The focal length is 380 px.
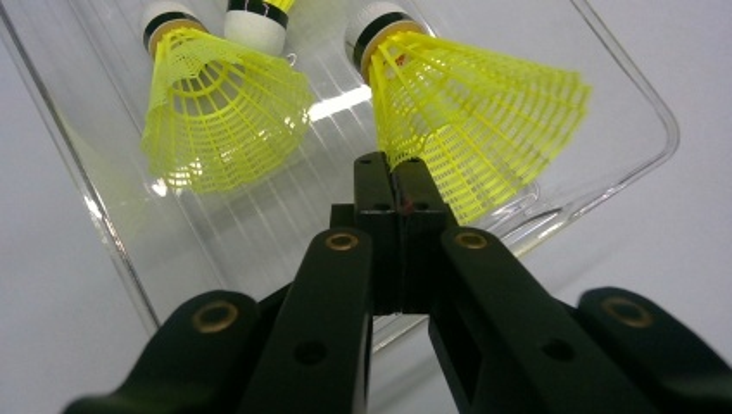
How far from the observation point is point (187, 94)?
166 mm

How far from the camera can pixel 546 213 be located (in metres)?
0.187

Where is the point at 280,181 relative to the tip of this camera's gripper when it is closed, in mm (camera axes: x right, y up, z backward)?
(-45, 7, -67)

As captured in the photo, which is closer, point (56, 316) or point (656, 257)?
point (56, 316)

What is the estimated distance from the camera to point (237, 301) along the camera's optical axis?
2.51 inches

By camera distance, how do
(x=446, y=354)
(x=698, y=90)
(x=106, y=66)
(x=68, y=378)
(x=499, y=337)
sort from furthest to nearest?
(x=698, y=90)
(x=106, y=66)
(x=68, y=378)
(x=446, y=354)
(x=499, y=337)

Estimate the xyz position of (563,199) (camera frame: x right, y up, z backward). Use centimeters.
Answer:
(10.0, 0.4, -18.9)

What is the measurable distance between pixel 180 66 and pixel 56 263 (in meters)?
0.105

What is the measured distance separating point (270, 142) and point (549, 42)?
0.162 m

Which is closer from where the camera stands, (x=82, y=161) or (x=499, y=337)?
(x=499, y=337)

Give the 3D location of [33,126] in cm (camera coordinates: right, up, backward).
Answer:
(-15.1, 3.7, -16.9)

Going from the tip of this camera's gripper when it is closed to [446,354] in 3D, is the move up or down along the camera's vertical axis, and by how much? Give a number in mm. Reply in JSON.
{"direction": "down", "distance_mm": 36}

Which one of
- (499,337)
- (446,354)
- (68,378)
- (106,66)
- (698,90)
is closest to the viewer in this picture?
(499,337)

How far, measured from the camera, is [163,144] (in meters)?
0.134

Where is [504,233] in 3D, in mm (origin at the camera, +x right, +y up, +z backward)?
(67, -13, -182)

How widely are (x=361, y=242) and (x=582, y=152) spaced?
0.549 ft

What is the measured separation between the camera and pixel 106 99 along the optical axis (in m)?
0.174

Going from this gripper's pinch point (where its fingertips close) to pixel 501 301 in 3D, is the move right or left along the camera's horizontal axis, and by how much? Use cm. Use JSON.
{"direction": "right", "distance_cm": 1.8}

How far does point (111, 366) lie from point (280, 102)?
130 mm

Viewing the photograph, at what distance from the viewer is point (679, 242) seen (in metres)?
0.192

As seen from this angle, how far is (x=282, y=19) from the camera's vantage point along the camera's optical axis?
16.5 cm

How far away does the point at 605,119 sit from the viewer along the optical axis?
201 mm

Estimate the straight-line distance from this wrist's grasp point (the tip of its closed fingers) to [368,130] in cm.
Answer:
8.4

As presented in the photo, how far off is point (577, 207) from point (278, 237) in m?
0.149

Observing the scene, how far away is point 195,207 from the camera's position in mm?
169

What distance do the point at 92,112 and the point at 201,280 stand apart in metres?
0.094

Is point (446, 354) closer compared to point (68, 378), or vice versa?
point (446, 354)
